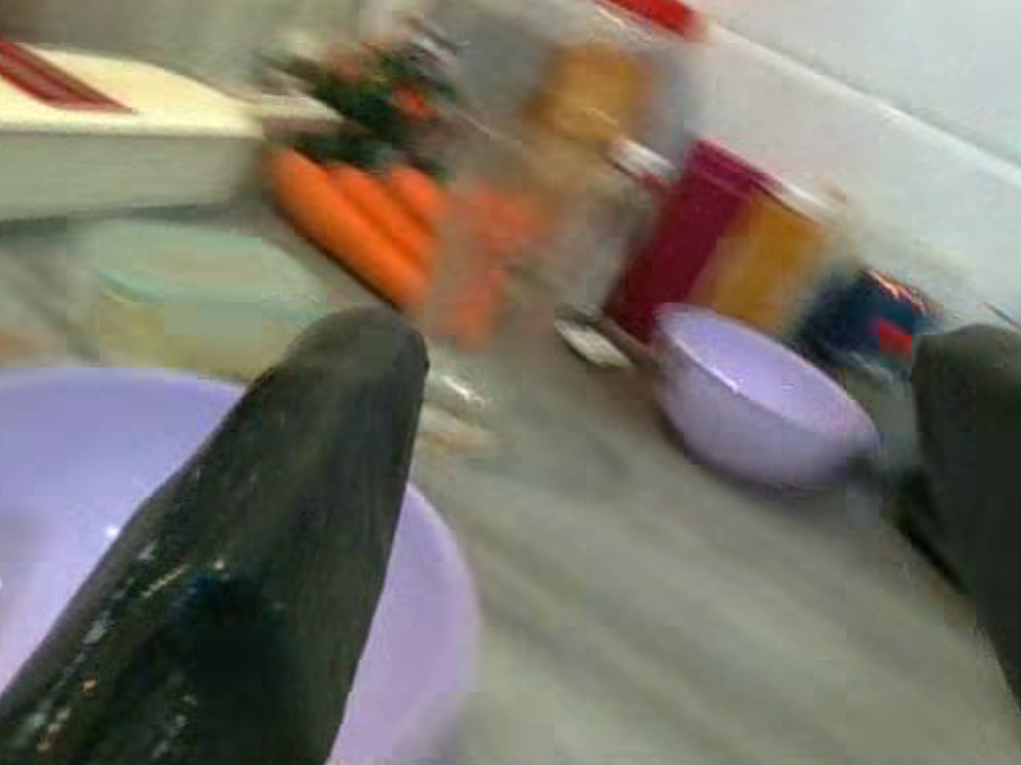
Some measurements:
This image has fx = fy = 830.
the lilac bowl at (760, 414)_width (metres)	0.12
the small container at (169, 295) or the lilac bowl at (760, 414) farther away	lilac bowl
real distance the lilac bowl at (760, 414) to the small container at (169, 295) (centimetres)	29
